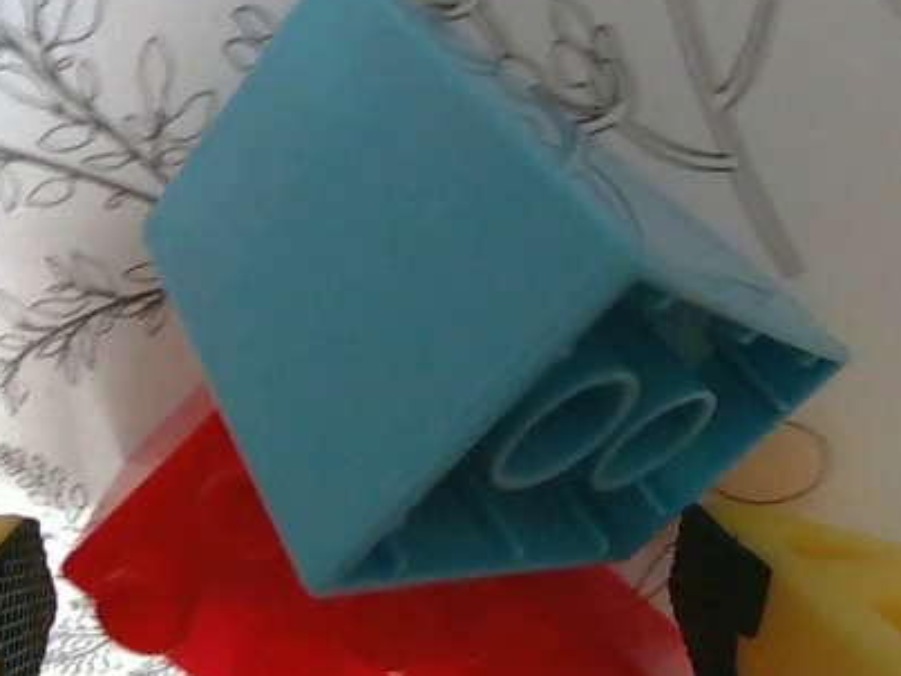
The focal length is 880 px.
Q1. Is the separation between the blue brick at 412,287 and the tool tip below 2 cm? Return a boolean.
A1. false

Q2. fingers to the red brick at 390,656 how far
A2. about 13 mm

